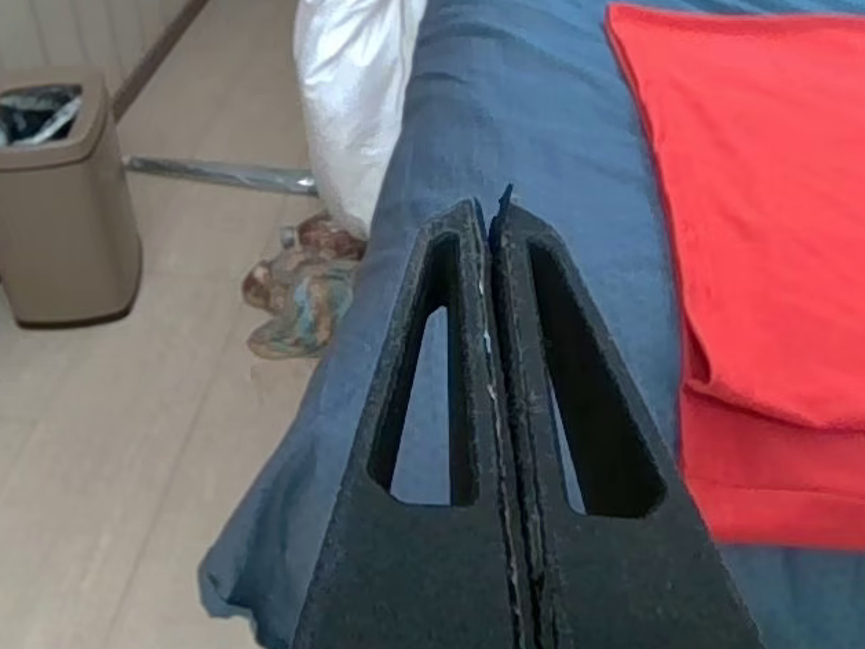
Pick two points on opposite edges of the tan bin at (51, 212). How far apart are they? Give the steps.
True size ≈ 38.4 cm
Endpoints: (20, 71), (76, 324)
Size in pixels = sqrt((76 - 20)^2 + (324 - 71)^2) = 259 px
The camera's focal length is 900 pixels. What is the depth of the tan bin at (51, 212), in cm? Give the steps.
Depth = focal length * true size / size in pixels = 900 * 38.4 / 259 = 133.4 cm
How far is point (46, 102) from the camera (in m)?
1.318
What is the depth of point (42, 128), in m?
1.334
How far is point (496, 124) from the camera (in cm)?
56.9
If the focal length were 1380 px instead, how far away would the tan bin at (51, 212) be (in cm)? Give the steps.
Depth = focal length * true size / size in pixels = 1380 * 38.4 / 259 = 204.6 cm
